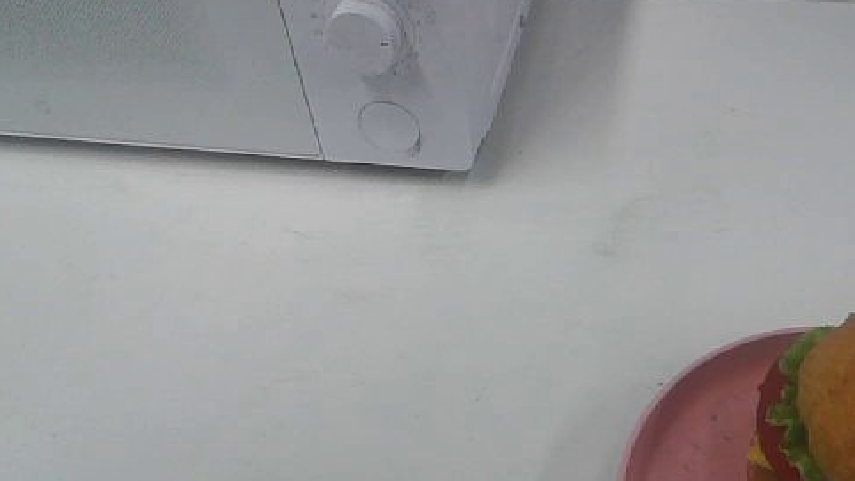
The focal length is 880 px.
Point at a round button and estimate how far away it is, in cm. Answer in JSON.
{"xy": [391, 126], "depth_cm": 51.1}
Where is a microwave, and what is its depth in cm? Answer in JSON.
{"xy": [346, 47], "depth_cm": 45.5}
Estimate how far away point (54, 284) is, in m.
0.499
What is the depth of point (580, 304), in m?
0.480
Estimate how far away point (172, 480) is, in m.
0.416
